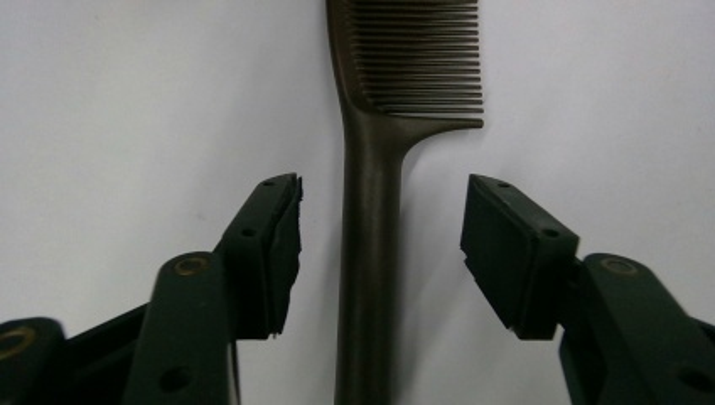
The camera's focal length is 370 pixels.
Operator: Let me know the depth of the handle at 368,220.
Robot: Somewhere near 11.8 centimetres.
Operator: depth from camera for pixel 96,22
Robot: It's 14.2 centimetres away.
Operator: How far off is pixel 641,203 from whoever took this picture?
Robot: It's about 12.0 centimetres away.
